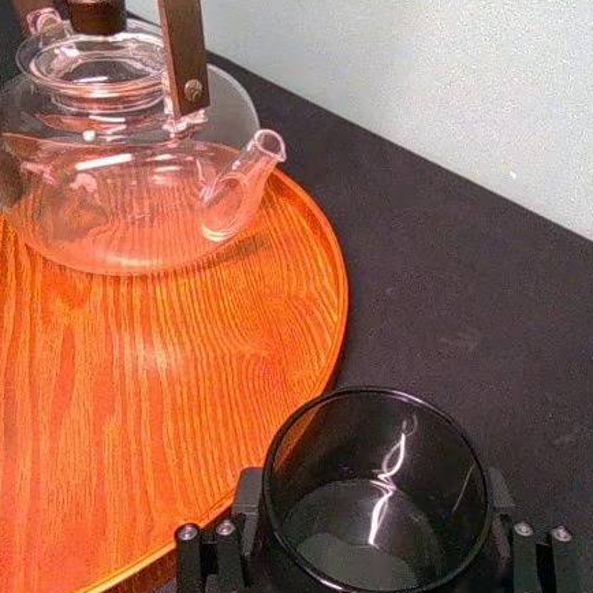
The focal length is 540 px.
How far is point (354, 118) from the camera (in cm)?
44.9
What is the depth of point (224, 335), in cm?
26.3
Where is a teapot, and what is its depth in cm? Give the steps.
Location: (119, 172)
Edge pixels: (133, 19), (133, 273)
Size in pixels = 273 - 19 = 254 px
True size: about 12.5 cm
Distance from the camera = focal length * true size / size in pixels = 540 * 12.5 / 254 = 26.6 cm
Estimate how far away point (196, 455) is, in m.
0.22
